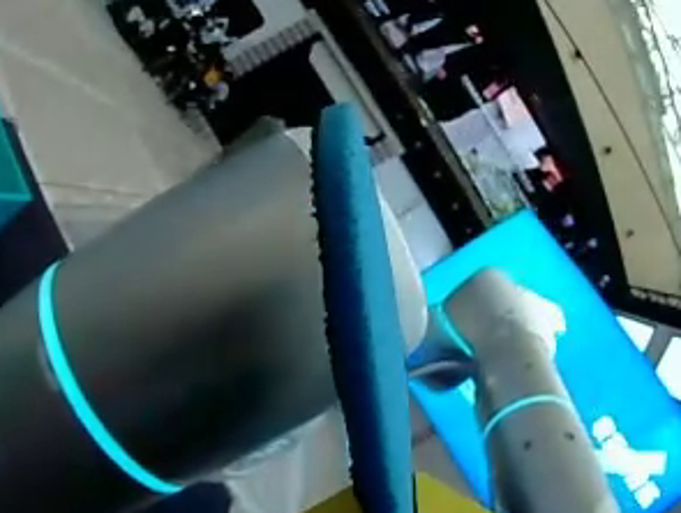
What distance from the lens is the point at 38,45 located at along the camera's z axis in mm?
3119

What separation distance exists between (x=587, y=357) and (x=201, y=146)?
22.425 ft

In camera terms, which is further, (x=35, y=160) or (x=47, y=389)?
(x=35, y=160)

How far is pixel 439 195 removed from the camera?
7.741m

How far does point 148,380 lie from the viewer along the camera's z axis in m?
0.124

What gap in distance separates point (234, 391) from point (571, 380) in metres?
1.375

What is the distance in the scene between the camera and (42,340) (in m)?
0.125

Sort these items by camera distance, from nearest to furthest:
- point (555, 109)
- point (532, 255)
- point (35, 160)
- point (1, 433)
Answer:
point (1, 433), point (532, 255), point (35, 160), point (555, 109)

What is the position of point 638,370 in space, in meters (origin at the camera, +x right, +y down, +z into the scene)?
(0.865, 0.330, 1.212)

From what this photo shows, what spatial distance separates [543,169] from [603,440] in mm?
6557

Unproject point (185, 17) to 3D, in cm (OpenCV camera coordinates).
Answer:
(-243.3, -361.7, 655.7)

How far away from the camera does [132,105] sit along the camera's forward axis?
16.217 feet

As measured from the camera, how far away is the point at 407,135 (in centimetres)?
761.9

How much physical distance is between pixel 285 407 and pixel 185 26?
771.2cm

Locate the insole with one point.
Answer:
[365,301]

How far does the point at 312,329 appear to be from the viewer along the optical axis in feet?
0.428

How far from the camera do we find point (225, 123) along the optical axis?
24.819ft

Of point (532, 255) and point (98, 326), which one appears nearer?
point (98, 326)
